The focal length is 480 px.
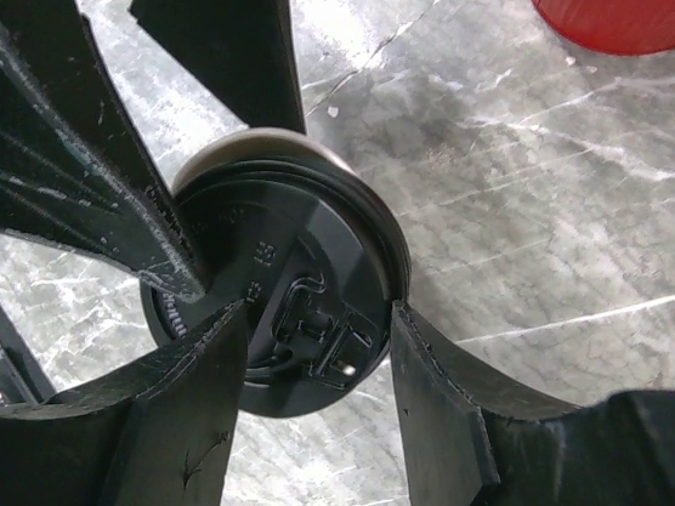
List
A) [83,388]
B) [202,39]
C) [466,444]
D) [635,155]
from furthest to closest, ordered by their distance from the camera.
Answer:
1. [635,155]
2. [202,39]
3. [83,388]
4. [466,444]

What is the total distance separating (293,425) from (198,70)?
0.645 feet

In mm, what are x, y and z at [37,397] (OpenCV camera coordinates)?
(-203, 98, 319)

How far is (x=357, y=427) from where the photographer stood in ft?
0.875

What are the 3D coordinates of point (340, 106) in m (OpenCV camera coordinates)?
(0.002, -0.080, 0.261)

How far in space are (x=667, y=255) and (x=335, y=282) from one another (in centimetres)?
18.0

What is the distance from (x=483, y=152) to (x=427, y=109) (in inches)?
1.44

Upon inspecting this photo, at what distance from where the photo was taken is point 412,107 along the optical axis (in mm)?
252

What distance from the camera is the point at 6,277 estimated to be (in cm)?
32.0

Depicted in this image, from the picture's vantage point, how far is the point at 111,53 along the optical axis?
292 mm

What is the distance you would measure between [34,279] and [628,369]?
356mm

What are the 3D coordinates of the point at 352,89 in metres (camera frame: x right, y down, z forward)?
(0.008, -0.089, 0.259)

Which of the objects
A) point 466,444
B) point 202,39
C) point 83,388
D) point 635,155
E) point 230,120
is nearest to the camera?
point 466,444

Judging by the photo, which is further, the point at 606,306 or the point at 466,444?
the point at 606,306

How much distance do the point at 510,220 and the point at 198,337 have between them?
184 mm

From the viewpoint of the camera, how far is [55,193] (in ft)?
0.349

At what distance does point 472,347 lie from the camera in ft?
0.821

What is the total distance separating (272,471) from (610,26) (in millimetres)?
286

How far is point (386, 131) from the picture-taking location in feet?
0.838

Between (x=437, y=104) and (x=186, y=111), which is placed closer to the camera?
(x=437, y=104)

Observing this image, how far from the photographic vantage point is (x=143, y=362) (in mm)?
95

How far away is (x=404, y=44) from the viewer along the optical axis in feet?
0.823

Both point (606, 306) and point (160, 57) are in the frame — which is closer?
point (606, 306)
